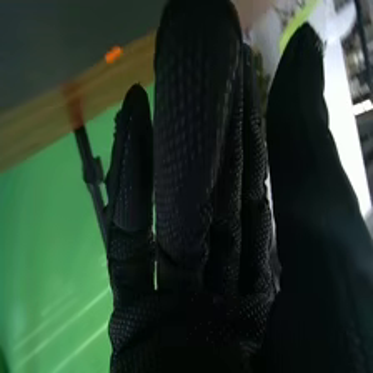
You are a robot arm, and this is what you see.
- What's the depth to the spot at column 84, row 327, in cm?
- 111.5 cm or so.
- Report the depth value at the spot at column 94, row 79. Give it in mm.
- About 270 mm from the camera.
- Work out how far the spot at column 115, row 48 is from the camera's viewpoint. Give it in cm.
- About 24.8 cm from the camera.
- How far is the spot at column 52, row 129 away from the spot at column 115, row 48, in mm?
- About 150 mm, straight-line.
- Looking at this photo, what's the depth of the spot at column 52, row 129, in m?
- Roughly 0.308 m.
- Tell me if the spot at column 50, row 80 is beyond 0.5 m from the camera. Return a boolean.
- false
